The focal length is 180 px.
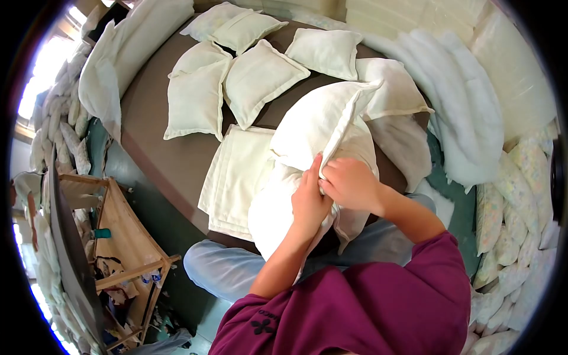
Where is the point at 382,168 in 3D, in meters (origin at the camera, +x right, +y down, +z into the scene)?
(0.357, -0.049, 0.621)

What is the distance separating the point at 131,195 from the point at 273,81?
54.79 inches

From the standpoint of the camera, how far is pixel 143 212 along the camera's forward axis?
3.479 ft

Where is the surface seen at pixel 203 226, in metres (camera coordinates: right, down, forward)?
(-0.336, 0.183, 0.658)

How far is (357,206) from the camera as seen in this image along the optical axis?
0.292 metres

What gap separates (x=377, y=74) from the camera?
1.679 ft

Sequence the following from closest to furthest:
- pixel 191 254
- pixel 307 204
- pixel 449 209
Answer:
pixel 307 204 < pixel 191 254 < pixel 449 209

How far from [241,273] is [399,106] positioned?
31.00 inches

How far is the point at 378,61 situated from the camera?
0.523 m

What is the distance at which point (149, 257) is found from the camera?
80.8 cm

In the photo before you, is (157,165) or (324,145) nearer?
(324,145)

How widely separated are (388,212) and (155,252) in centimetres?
117.3

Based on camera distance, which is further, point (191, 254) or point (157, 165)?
point (157, 165)

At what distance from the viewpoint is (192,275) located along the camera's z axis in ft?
1.576

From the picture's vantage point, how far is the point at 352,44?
0.576m

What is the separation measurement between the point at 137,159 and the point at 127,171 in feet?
2.104

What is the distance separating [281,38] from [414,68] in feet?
2.288

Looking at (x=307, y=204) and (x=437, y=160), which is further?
(x=437, y=160)

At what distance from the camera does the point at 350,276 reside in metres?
0.382

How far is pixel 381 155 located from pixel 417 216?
1.310 feet

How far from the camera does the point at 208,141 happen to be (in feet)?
2.232

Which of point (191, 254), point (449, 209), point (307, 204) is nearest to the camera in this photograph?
point (307, 204)

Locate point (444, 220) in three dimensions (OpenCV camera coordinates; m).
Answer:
(1.032, 0.258, 0.843)
